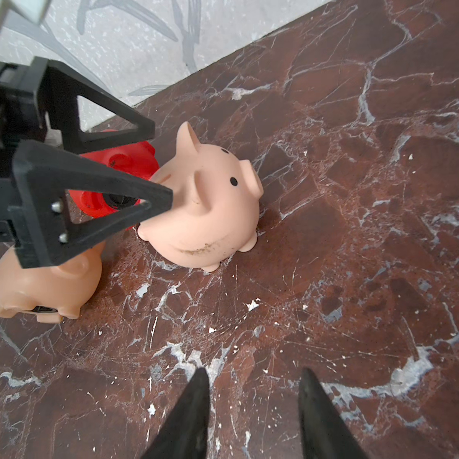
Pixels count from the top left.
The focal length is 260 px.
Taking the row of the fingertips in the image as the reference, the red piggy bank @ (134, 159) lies above it.
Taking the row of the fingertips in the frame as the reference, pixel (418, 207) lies above it.
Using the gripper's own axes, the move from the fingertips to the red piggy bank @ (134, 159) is 0.149 metres left, 0.018 metres up and 0.263 metres forward.
